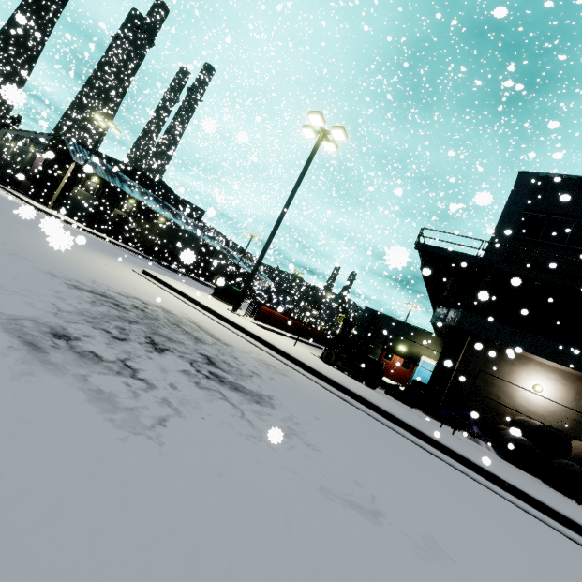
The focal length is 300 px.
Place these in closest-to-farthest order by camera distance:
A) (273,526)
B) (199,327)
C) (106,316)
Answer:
(273,526)
(106,316)
(199,327)

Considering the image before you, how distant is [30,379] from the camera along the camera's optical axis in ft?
7.63

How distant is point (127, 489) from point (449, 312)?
723 inches

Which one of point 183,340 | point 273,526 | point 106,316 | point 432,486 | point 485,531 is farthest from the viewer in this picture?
point 183,340

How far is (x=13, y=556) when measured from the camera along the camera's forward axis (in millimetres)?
1190

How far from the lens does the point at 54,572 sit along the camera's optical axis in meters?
1.21

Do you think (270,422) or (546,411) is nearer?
(270,422)

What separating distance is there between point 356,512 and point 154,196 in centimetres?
4699

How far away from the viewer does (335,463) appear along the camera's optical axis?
3570 millimetres

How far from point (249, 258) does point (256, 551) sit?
75.5 m

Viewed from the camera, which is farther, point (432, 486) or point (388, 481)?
point (432, 486)

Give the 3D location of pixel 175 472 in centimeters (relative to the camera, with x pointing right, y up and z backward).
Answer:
(-81, -127, -211)

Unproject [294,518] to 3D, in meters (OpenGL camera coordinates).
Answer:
(0.03, -1.67, -2.22)

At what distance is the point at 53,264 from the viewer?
6857 mm

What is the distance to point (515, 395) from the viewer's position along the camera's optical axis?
15255mm

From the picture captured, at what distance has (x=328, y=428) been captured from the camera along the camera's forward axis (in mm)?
4716

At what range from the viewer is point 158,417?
2674 millimetres

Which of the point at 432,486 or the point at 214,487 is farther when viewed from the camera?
the point at 432,486

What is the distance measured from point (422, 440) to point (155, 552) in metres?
6.88

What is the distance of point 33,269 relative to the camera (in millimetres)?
5563

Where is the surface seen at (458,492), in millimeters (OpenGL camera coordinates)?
(2621, -3153, -4731)

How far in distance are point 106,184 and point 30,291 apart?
4129cm

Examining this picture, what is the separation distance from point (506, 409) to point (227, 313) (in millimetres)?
14737
